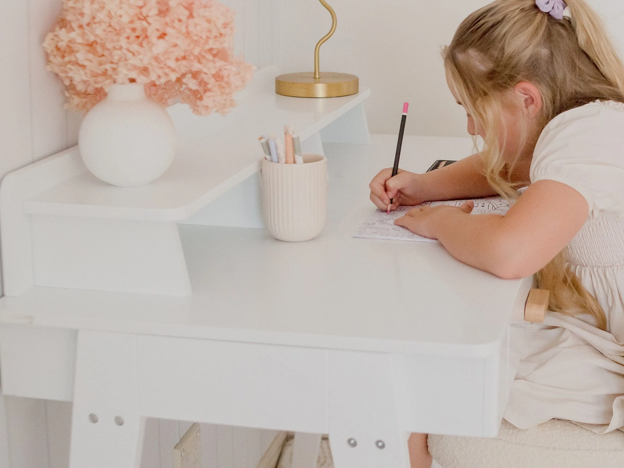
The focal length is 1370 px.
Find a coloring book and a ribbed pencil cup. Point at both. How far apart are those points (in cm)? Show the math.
Coloring book: at (403, 234), depth ≈ 200.2 cm
Ribbed pencil cup: at (295, 197), depth ≈ 193.5 cm
Offset across the image ≈ 16.3 cm
Depth offset = 200.2 − 193.5 = 6.7 cm
Straight-line distance = √(offset across the image² + depth offset²) = √(16.3² + 6.7²) = 17.6 cm
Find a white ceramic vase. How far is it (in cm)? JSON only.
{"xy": [127, 137], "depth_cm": 177.5}
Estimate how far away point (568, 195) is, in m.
1.886
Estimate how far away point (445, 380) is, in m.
1.685
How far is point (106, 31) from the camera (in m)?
1.759
